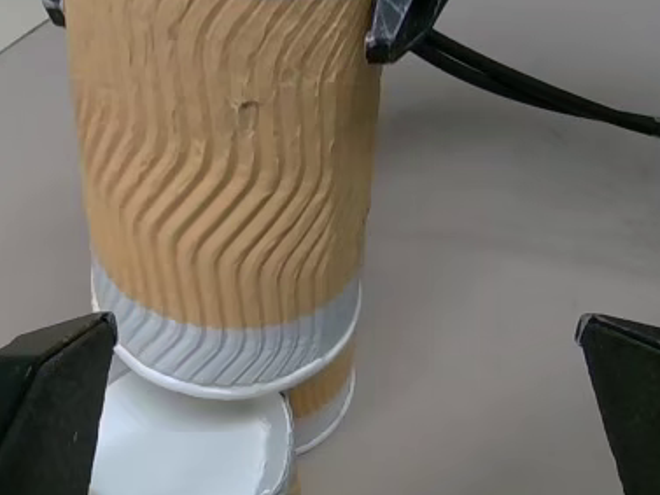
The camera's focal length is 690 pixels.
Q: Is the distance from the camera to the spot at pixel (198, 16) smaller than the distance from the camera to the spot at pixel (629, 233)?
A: yes
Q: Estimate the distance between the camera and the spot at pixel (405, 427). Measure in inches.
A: 9.6 inches
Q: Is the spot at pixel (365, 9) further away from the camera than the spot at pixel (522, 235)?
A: no
